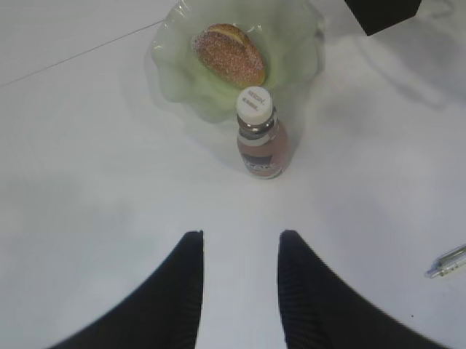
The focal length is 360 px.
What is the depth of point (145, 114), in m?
0.519
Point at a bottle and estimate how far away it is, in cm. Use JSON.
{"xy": [263, 137], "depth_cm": 35.0}
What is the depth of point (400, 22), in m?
0.495
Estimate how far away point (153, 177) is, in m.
0.486
